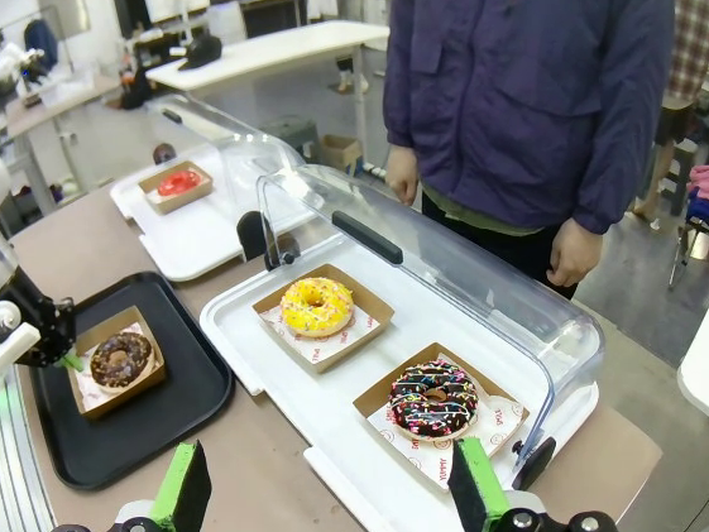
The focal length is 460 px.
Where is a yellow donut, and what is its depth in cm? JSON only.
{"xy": [316, 303], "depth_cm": 59.9}
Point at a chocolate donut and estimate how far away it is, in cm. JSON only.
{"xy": [435, 398], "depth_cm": 46.5}
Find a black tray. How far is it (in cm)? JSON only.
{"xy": [92, 454], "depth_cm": 47.7}
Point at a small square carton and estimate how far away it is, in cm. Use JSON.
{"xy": [128, 316], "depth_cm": 62.0}
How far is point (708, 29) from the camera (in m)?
1.272
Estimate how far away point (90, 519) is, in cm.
41.3
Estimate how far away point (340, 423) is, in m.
0.492
